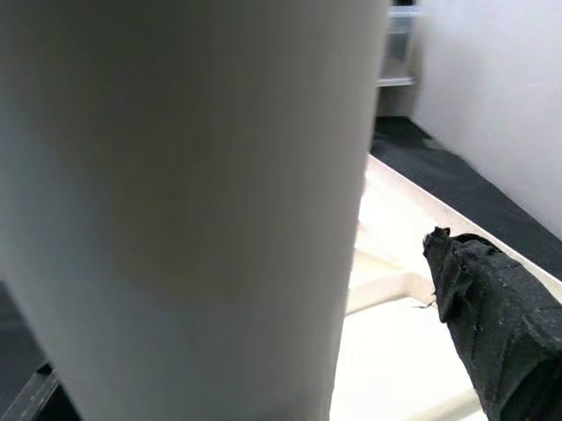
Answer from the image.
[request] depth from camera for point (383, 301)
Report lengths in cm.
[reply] 34.8
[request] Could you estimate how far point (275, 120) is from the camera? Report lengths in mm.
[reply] 39
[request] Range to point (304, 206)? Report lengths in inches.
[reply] 1.8
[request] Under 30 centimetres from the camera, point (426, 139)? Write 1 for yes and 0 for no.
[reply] 0
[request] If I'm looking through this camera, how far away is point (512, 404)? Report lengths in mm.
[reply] 62
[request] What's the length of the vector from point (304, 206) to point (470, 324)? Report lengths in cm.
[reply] 5.3
